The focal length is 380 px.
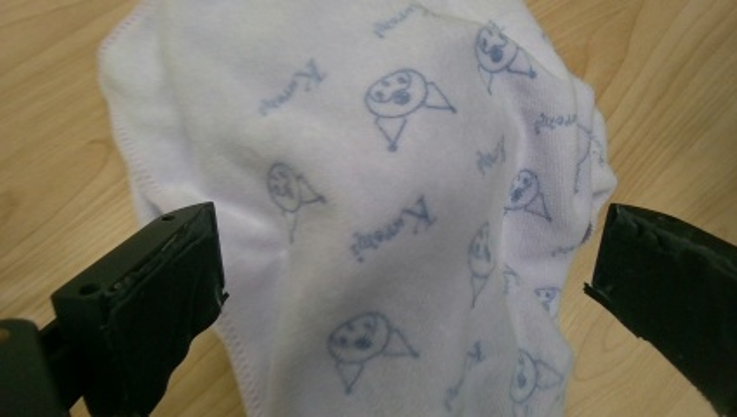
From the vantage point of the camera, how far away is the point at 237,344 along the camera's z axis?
6.07 inches

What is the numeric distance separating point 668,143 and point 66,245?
31.1 centimetres

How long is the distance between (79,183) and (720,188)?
1.100 feet

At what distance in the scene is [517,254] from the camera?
173mm

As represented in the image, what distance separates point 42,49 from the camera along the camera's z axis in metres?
0.167

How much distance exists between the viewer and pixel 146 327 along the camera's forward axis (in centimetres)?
6.3

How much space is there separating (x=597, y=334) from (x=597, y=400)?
0.032 metres

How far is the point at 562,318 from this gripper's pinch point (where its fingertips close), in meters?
0.130

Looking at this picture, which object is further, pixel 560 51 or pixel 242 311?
pixel 560 51

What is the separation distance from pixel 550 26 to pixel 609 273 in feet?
0.600

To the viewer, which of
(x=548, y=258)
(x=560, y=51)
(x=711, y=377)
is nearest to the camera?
(x=711, y=377)

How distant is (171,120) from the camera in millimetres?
163

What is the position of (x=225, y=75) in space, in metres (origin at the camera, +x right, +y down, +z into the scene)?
(-0.054, -0.050, 0.142)

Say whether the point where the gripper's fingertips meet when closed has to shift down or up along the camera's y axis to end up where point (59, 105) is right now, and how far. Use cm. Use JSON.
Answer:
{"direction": "up", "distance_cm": 4.8}

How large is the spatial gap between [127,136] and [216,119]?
5.2 cm

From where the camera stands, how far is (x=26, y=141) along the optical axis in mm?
161

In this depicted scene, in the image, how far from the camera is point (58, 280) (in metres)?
0.156

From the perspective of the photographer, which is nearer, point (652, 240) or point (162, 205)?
point (652, 240)

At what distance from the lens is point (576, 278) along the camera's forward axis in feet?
0.638

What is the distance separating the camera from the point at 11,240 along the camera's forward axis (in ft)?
0.507

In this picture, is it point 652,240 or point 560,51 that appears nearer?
point 652,240

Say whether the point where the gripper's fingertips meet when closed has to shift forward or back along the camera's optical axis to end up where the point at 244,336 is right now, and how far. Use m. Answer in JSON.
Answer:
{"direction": "forward", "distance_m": 0.043}

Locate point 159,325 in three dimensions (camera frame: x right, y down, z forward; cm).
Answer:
(-3.7, 2.1, 6.6)

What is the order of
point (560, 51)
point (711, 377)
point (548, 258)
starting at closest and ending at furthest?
point (711, 377)
point (548, 258)
point (560, 51)

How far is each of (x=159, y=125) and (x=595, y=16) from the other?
24.4 cm

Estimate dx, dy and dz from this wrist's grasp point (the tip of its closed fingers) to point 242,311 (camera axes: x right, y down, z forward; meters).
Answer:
(-0.062, 0.040, 0.043)

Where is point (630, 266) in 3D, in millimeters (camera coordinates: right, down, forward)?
(54, 12, 78)
